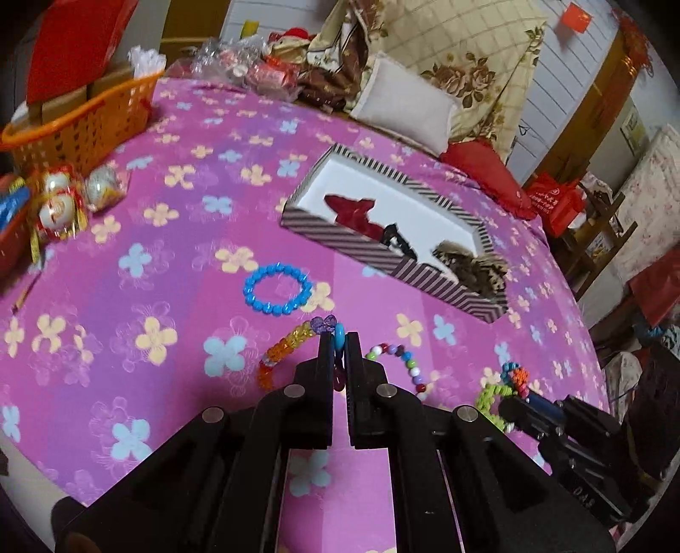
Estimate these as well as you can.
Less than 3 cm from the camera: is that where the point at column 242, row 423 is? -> Nope.
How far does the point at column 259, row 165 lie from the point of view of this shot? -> Close to 36.9 cm.
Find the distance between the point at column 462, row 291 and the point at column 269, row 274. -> Around 23.0 cm.
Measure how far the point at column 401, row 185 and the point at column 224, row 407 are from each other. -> Straight line: 44.2 cm.
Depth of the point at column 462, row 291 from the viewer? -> Looks like 30.1 cm.
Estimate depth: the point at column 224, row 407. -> Maybe 16.8 cm.
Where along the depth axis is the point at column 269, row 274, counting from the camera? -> Estimated at 25.4 cm.
